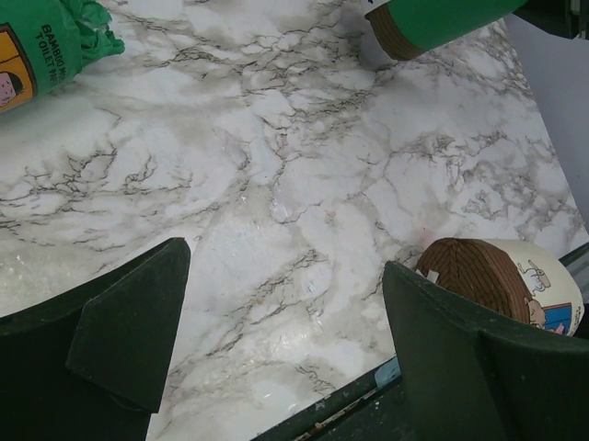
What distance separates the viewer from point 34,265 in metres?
0.21

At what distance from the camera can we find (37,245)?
8.56 inches

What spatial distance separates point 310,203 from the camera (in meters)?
0.33

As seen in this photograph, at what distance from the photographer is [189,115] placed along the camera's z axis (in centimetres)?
29.1

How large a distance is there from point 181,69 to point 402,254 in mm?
272

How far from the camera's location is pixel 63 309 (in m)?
0.09

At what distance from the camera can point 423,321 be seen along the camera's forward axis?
10.9 centimetres

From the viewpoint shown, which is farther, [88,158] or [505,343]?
[88,158]

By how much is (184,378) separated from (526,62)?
767 mm

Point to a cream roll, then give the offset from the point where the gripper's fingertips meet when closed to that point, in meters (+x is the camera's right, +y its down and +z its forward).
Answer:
[502,276], offset (0.172, 0.023, 0.140)

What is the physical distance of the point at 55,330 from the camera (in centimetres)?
7.0

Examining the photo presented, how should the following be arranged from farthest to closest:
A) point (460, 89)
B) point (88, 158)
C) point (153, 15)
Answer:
point (460, 89) > point (153, 15) > point (88, 158)

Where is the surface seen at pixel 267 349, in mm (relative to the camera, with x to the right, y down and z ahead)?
(-23, 96, 276)

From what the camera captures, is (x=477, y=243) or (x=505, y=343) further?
(x=477, y=243)

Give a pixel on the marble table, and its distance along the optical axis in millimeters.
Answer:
[304, 165], 338 millimeters

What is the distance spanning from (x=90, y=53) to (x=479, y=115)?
510 millimetres

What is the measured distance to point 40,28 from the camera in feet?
0.58

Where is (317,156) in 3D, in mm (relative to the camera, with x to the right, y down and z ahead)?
(20, -66, 349)

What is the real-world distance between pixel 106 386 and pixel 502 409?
8.4cm
